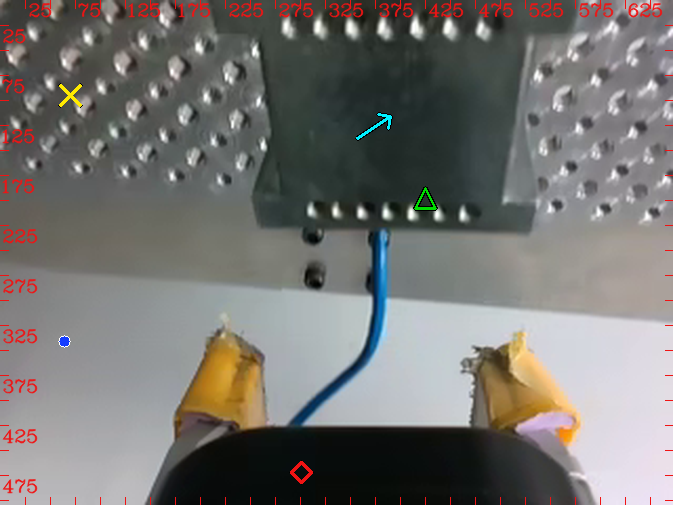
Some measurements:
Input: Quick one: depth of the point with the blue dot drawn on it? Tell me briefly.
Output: Roughly 15.0 inches from the viewpoint.
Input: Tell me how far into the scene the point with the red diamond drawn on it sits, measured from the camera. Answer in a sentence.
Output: The camera is 3.0 inches from the point with the red diamond drawn on it.
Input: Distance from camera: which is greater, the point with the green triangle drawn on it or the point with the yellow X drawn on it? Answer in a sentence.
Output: That would be the point with the yellow X drawn on it.
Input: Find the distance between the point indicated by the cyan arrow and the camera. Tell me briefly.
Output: Around 3.5 inches.
